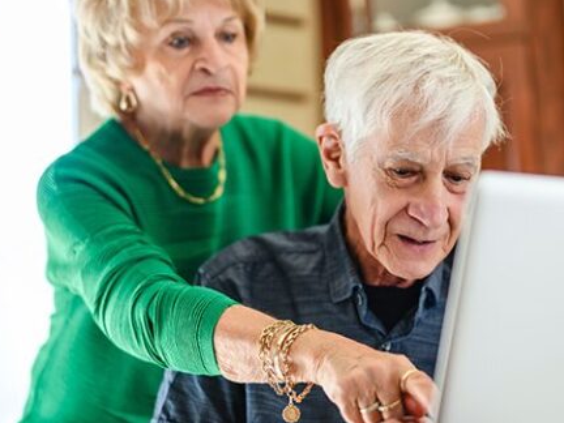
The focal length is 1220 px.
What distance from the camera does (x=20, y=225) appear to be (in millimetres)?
2666

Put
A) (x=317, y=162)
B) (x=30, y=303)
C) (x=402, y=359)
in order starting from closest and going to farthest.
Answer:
(x=402, y=359) → (x=317, y=162) → (x=30, y=303)

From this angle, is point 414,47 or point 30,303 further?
point 30,303

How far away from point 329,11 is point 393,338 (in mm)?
1848

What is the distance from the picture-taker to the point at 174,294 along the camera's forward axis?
122cm

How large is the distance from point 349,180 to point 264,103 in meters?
1.36

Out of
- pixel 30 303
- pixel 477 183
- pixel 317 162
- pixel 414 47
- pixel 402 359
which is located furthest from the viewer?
pixel 30 303

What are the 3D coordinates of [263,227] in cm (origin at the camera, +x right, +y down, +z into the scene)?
(-2, 2, 158)

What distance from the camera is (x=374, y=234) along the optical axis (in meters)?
1.37

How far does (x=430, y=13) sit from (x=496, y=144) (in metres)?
1.79

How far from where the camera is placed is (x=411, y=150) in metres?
1.33

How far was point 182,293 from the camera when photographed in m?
1.22

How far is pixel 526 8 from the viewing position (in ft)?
10.0

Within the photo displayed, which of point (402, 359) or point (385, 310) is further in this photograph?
point (385, 310)

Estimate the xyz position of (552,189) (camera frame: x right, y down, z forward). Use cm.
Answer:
(18, -1, 82)

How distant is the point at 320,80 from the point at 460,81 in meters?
0.25

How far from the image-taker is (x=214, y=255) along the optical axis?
1455mm

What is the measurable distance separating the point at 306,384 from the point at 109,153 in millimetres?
383

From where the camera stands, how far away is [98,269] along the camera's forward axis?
134cm

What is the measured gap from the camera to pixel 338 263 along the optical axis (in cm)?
140

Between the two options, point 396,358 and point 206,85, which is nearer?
point 396,358

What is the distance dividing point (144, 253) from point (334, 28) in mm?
1879

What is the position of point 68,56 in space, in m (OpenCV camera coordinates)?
(-0.47, -0.34, 2.72)
